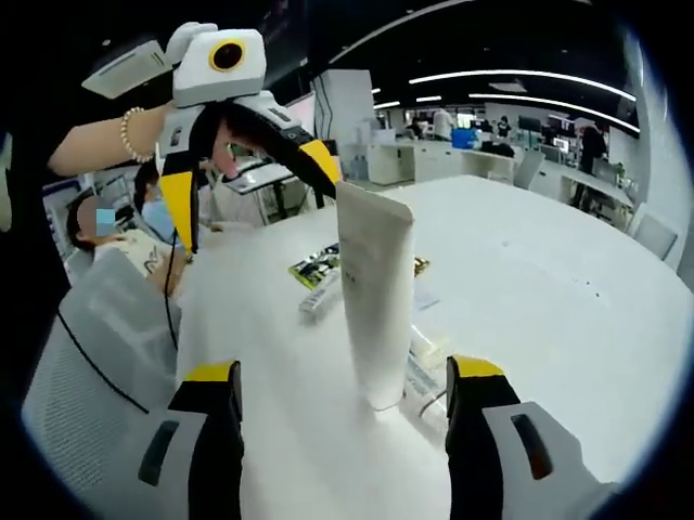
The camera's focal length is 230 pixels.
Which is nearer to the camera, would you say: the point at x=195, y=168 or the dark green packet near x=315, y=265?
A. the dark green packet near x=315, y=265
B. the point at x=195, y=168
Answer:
B
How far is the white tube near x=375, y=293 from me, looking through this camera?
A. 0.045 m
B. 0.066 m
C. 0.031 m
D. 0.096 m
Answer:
D
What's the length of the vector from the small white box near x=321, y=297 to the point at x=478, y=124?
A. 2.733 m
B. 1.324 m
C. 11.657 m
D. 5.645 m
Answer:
D
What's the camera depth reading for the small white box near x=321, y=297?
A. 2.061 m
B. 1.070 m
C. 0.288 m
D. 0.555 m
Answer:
C
